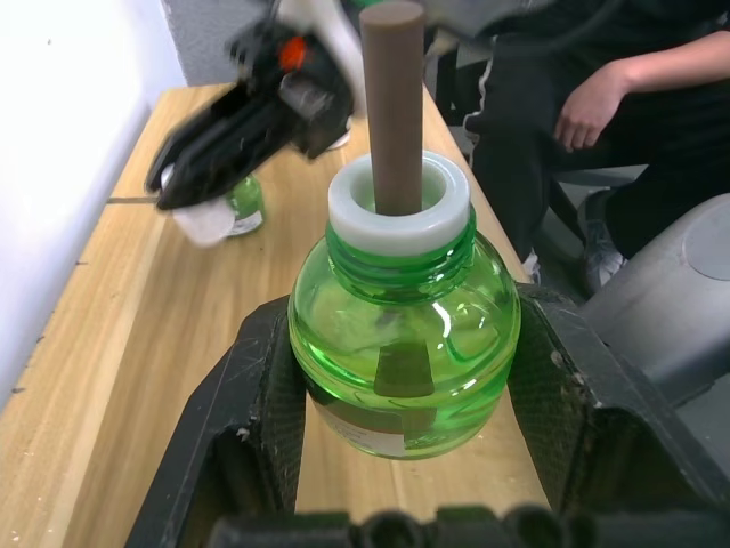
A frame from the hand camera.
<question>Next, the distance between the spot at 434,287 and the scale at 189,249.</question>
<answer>Can't see any scale.</answer>
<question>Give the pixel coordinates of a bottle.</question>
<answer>402,344</answer>
